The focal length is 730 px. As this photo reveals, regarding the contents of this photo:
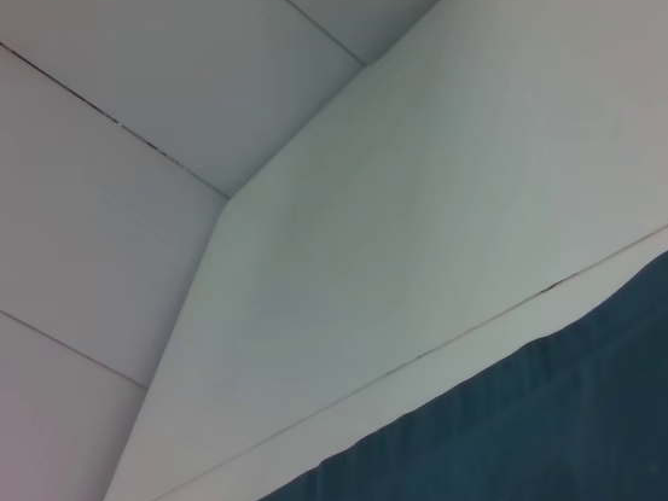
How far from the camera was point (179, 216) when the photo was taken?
1.217 metres

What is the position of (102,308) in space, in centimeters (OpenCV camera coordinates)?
(-33.7, 8.4, 107.0)

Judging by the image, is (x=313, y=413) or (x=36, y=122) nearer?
(x=313, y=413)

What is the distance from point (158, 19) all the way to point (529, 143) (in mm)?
669

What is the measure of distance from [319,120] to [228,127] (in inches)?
6.04

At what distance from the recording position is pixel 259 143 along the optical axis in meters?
1.190

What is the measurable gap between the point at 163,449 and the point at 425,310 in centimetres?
44.8

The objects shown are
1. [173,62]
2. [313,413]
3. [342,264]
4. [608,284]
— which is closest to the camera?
[608,284]

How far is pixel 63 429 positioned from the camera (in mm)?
973

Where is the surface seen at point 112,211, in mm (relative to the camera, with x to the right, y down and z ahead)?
(-341, -60, 1135)

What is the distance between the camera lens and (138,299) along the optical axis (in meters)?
1.114

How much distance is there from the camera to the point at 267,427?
65.4 cm

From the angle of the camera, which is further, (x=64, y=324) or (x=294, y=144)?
(x=294, y=144)

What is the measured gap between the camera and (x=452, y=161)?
0.649 m

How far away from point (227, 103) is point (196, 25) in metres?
0.132

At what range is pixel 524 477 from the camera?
372mm

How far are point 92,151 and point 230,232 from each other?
0.803 ft

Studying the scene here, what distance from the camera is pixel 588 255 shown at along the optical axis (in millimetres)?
428

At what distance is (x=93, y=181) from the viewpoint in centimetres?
112.8

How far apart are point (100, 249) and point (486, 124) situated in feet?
2.220

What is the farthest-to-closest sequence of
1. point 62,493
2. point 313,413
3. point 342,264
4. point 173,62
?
1. point 173,62
2. point 62,493
3. point 342,264
4. point 313,413

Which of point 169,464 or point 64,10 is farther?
point 64,10

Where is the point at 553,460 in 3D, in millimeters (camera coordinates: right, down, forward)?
(108, 103, 363)
